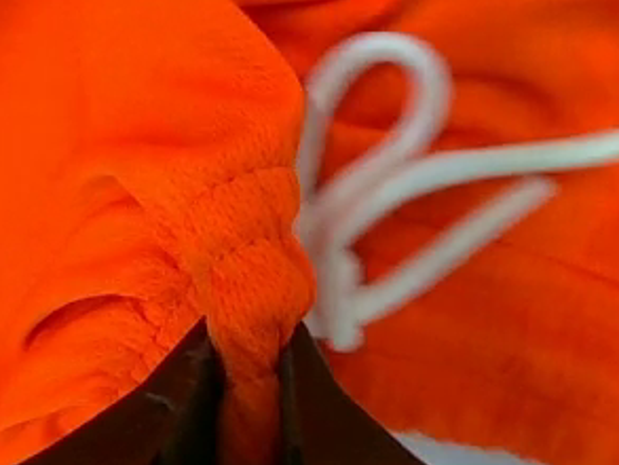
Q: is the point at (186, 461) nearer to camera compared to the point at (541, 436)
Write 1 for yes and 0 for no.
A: 1
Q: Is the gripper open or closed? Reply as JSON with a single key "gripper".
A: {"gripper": "closed"}
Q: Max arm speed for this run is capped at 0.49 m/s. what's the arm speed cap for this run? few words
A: 0.49 m/s
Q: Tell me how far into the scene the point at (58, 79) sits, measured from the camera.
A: The camera is 18.8 centimetres from the point at (58, 79).
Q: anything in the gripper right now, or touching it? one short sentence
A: A bunched-up fold of orange fabric is between the jaws.
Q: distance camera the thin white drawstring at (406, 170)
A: That's 17.9 centimetres.
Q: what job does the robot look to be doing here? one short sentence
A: It seems to be handling an orange garment, maybe to move or fold it.
